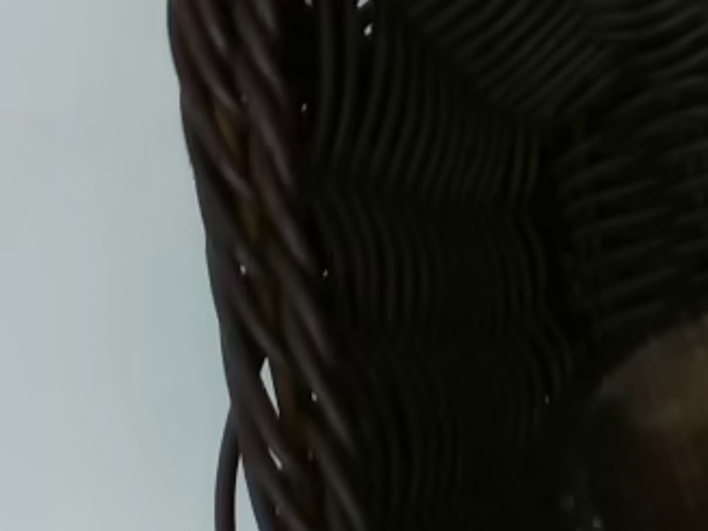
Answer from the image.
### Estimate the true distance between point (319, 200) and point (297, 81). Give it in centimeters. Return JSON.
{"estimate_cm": 1.5}

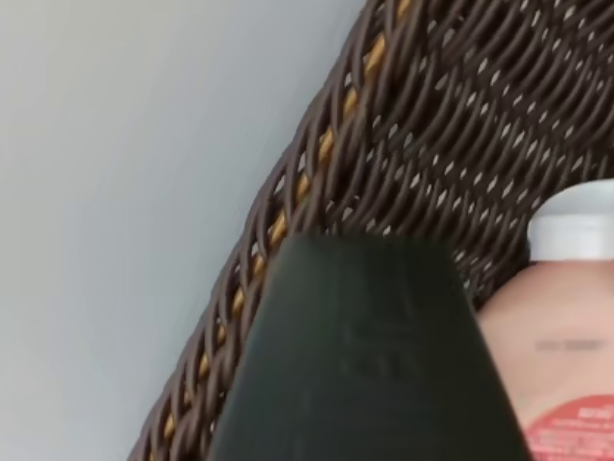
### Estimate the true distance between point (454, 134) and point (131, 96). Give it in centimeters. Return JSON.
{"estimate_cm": 9.3}

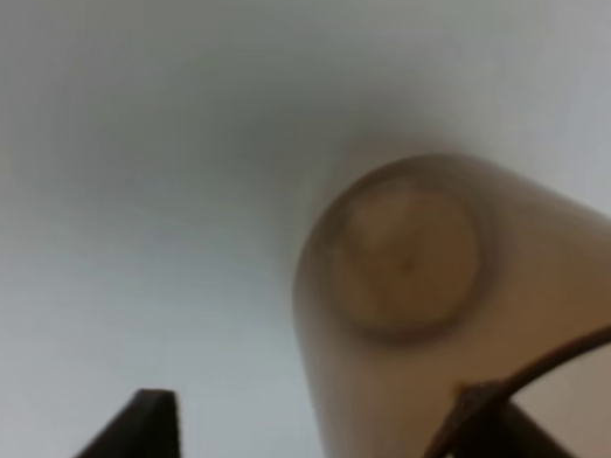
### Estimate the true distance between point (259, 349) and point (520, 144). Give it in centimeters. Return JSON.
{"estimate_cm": 8.0}

